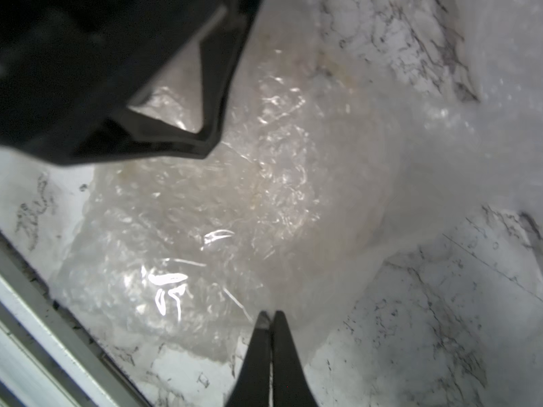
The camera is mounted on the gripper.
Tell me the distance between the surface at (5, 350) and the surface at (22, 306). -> 2.6 cm
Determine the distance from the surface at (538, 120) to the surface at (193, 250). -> 29.6 cm
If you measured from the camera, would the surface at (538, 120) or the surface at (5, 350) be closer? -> the surface at (5, 350)
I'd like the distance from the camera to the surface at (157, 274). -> 14.4 cm
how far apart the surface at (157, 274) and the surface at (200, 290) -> 2.8 cm
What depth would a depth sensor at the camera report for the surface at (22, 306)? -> 13.4 cm
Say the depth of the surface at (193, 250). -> 14.7 cm
